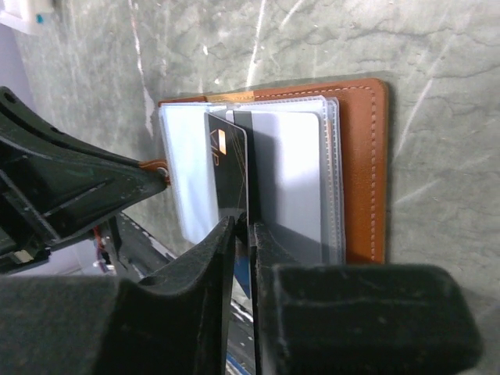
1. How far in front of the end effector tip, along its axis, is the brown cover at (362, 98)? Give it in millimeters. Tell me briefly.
6 mm along the approach axis.
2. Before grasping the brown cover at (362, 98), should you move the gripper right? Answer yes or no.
yes
